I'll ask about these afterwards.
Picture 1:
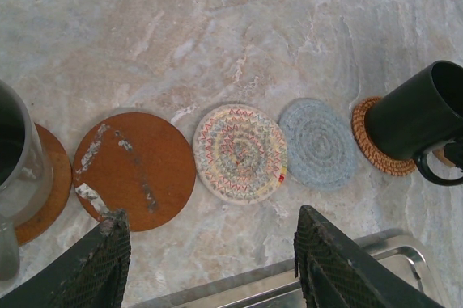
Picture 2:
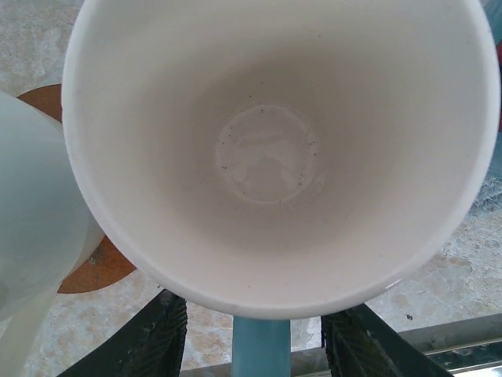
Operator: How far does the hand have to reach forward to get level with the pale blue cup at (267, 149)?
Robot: The pale blue cup at (267, 149): 62 mm.
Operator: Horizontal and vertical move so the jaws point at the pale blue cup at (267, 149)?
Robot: Just 6 mm right and 25 mm up.
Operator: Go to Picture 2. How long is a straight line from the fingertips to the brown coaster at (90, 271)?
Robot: That's about 106 mm.
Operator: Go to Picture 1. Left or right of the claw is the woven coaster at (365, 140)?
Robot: Easy: right.
